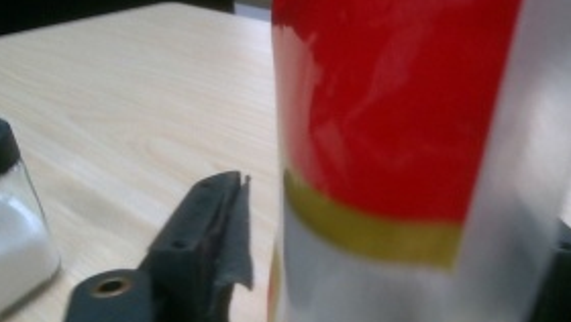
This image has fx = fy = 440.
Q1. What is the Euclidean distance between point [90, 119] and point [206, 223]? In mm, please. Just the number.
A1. 347

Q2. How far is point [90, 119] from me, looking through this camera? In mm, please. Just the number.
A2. 388

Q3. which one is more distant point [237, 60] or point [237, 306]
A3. point [237, 60]

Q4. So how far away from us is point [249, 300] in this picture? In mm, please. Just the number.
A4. 213

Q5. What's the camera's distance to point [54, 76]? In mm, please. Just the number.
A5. 473

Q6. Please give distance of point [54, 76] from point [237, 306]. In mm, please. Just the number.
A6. 375

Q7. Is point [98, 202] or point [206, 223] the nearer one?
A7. point [206, 223]

